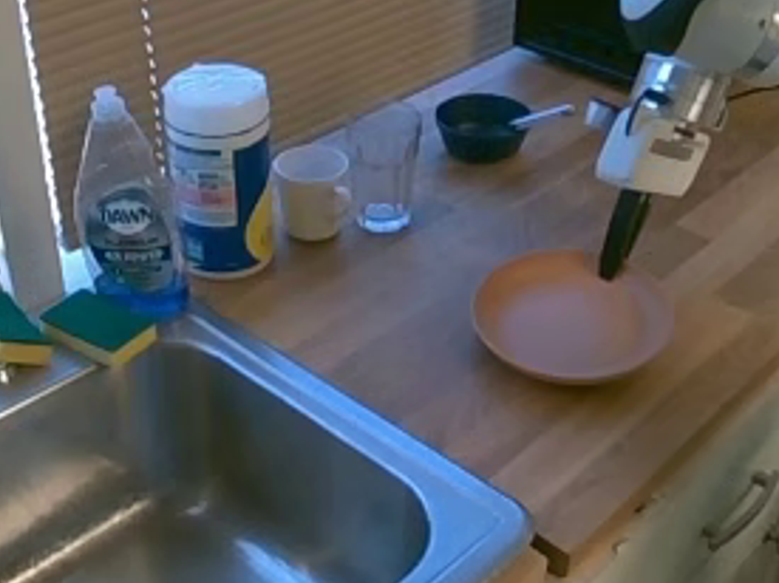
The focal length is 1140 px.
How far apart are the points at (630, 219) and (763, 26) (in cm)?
23.8
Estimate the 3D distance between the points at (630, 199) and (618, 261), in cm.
6.6
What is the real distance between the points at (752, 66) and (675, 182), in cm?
19.5
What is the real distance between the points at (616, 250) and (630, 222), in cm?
3.4
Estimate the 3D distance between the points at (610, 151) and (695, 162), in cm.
18.3
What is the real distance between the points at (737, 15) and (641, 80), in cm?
14.9
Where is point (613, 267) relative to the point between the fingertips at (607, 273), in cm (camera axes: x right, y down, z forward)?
0.2, -0.7, -1.3
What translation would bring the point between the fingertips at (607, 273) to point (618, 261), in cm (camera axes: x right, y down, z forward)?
0.7, -1.3, -1.8
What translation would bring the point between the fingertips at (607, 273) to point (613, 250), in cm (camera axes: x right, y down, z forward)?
0.2, -2.4, -1.5
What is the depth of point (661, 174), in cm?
113.2
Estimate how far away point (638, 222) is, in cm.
115.3
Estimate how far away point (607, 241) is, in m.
1.156
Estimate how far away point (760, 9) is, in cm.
98.3
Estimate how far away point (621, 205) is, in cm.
114.0
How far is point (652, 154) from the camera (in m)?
1.095
